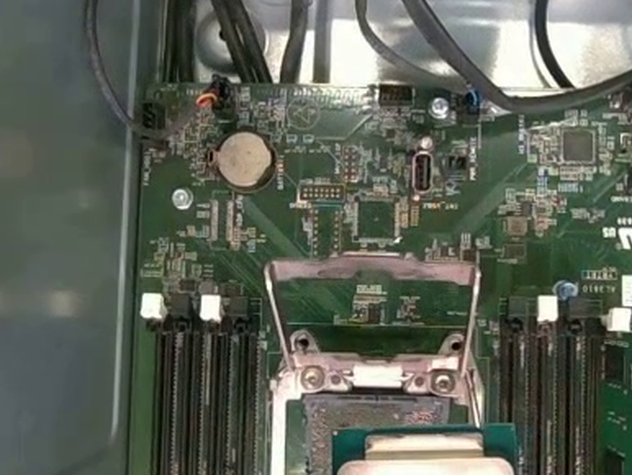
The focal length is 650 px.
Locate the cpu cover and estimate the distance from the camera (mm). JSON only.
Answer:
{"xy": [372, 269], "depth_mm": 230}

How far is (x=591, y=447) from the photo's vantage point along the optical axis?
0.216 meters

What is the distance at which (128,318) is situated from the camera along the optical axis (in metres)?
0.243

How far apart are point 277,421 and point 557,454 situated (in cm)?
10.0

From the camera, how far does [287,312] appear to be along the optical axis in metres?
0.239

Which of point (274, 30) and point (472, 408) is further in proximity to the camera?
point (274, 30)

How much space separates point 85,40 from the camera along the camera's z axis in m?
0.214

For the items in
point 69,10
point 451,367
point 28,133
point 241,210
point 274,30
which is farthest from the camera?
point 274,30

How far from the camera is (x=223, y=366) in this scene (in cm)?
23.8

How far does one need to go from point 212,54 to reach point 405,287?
12.2 cm

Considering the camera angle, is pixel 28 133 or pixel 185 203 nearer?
pixel 28 133

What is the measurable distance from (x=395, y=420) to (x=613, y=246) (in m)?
0.101

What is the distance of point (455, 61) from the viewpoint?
0.200 m

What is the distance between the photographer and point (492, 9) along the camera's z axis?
0.255 metres

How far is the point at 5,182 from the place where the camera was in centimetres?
17.3

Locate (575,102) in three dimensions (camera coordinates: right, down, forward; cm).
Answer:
(9.3, -4.9, 22.6)

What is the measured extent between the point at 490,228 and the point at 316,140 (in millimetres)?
72

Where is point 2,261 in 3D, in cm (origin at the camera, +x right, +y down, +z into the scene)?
(-7.8, 0.6, 17.2)
